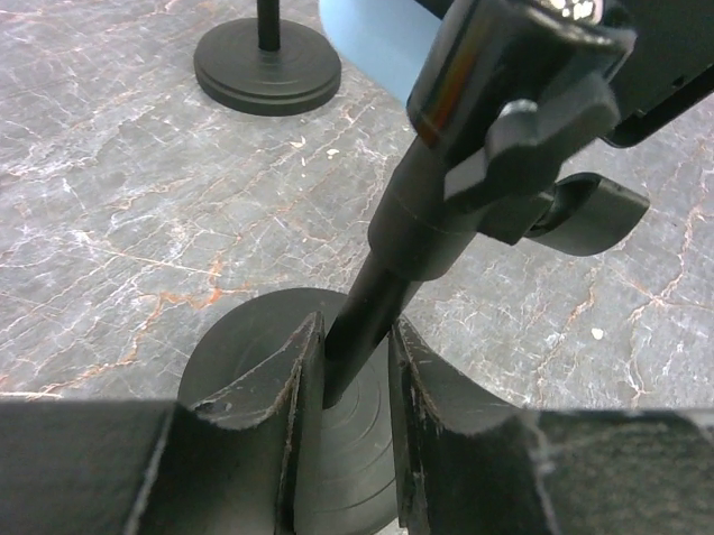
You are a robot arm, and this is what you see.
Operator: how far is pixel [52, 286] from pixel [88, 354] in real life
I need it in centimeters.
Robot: 4.5
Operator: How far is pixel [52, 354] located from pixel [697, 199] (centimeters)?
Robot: 43.4
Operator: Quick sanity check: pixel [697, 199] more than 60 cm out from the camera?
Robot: No
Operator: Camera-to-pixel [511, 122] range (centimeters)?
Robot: 6.9
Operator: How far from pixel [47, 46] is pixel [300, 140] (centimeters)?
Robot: 20.7
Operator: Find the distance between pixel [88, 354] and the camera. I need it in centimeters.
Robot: 20.4
